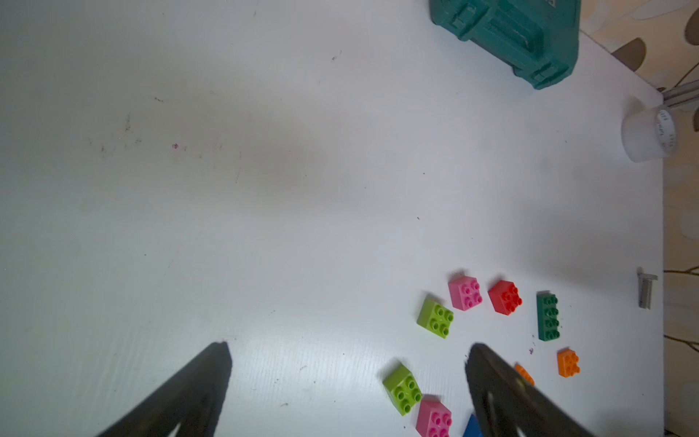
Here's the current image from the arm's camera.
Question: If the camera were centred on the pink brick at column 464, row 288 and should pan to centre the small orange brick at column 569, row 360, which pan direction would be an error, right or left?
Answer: left

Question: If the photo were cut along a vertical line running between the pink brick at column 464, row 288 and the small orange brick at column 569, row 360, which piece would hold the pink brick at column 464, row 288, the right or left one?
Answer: left

